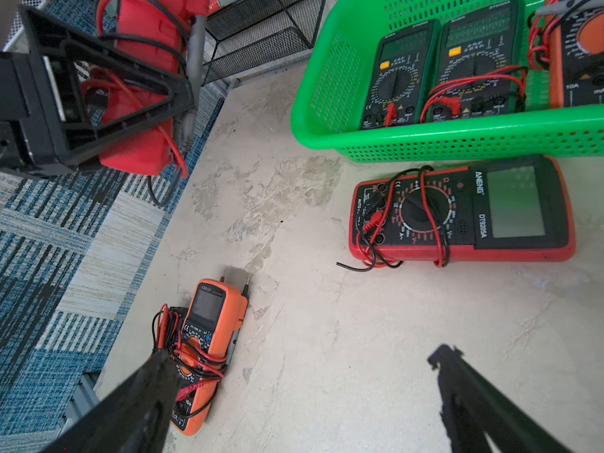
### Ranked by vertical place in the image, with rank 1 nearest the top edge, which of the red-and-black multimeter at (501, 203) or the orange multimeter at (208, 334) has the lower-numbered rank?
the red-and-black multimeter

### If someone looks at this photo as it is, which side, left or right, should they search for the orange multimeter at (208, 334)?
left

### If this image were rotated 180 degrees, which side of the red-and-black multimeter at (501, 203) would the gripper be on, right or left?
right

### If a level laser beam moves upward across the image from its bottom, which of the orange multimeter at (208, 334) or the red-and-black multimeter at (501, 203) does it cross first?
the orange multimeter

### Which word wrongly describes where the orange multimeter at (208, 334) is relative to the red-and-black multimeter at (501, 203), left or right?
right

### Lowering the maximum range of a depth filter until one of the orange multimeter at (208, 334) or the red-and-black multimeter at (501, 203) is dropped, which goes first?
the orange multimeter

